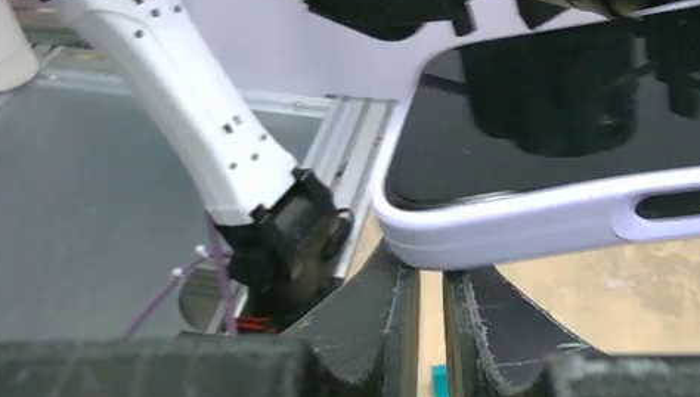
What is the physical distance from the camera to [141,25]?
0.43m

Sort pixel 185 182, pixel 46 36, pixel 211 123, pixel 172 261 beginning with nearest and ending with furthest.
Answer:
pixel 211 123 < pixel 172 261 < pixel 185 182 < pixel 46 36

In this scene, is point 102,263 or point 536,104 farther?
point 102,263

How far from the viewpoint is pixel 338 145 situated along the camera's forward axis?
76.0 centimetres

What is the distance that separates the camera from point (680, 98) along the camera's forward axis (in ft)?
0.34

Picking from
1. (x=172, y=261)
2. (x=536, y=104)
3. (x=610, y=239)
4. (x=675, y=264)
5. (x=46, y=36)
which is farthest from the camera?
(x=46, y=36)

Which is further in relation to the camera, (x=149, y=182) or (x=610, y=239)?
(x=149, y=182)

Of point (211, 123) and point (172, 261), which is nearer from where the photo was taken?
point (211, 123)

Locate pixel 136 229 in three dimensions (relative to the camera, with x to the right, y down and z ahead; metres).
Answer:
(-0.215, 0.030, 0.695)

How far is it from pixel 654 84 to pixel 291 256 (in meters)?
0.41

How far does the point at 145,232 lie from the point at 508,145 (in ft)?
2.07

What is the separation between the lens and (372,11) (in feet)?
0.89

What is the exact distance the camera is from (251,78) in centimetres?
83.4

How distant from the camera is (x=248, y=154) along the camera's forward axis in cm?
48.3

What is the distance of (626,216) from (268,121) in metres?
0.73

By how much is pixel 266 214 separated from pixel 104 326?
0.743 ft

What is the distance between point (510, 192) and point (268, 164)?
40.6cm

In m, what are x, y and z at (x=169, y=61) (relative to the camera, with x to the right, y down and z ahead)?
(-0.119, -0.092, 0.441)

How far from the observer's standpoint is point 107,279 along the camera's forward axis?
0.66 meters

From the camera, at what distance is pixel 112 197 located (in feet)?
2.41

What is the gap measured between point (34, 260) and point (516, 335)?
2.257 ft

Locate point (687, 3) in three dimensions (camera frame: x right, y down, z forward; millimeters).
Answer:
(78, -45, 136)

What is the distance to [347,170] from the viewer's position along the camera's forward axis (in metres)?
0.73
